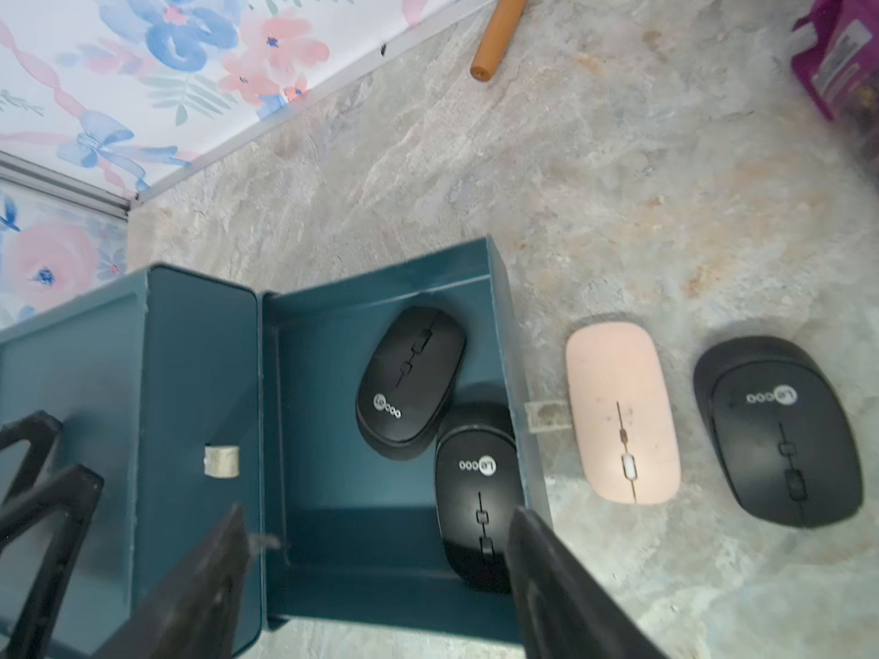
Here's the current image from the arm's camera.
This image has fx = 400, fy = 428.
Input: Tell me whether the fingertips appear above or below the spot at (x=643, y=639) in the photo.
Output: Above
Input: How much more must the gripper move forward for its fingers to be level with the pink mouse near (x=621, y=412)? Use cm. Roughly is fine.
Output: 14 centimetres
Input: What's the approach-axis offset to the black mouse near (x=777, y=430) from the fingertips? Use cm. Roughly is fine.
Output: 11 centimetres
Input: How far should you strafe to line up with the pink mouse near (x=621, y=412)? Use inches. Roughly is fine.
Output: Right: 6 inches
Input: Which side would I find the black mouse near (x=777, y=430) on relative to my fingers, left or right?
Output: Right
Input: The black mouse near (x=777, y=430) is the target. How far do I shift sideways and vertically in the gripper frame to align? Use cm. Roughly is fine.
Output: Right: 22 centimetres, down: 7 centimetres
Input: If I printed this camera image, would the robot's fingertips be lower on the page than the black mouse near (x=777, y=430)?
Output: Yes
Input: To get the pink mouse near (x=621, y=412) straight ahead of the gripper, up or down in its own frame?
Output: Down
